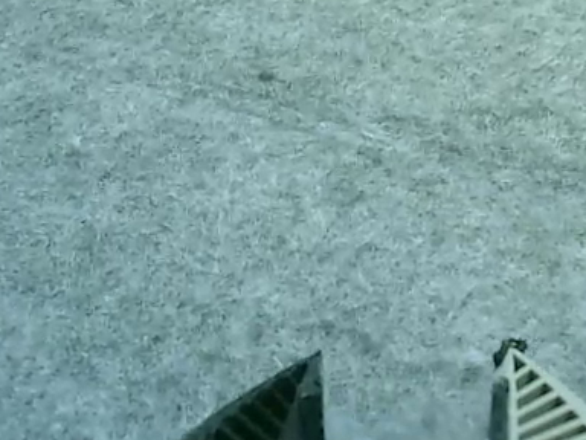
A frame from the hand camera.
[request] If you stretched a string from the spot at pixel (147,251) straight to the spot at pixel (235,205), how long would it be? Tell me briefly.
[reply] approx 28 mm
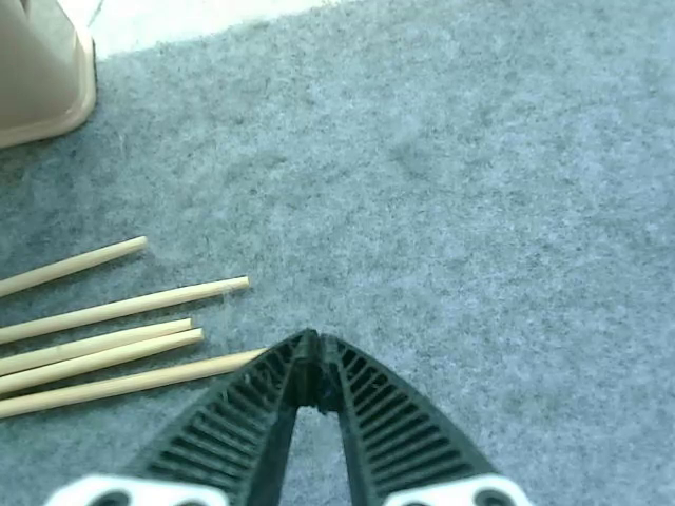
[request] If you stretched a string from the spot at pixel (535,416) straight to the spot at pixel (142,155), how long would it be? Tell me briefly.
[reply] approx 184 mm
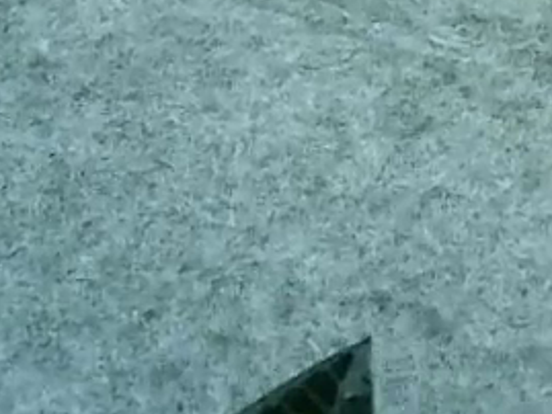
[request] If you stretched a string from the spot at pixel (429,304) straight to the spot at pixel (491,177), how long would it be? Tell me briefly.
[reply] approx 30 mm
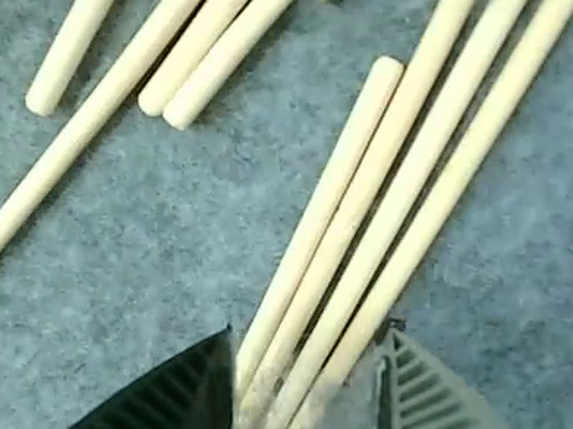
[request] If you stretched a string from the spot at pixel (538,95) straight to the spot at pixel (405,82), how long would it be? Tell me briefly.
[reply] approx 27 mm
